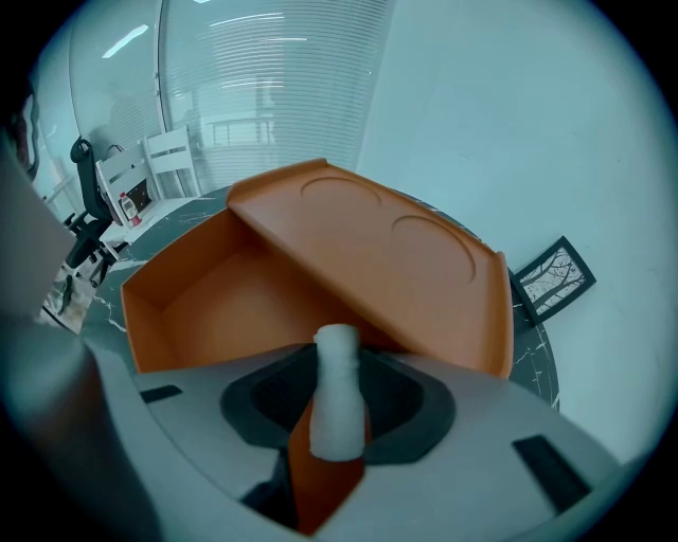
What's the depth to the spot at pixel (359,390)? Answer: 90 mm
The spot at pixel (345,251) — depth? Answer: 111 mm
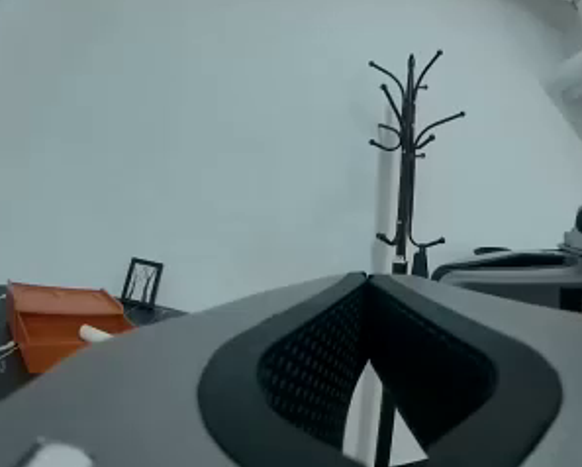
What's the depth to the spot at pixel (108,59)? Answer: 1059 mm
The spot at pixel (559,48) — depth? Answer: 1259 mm
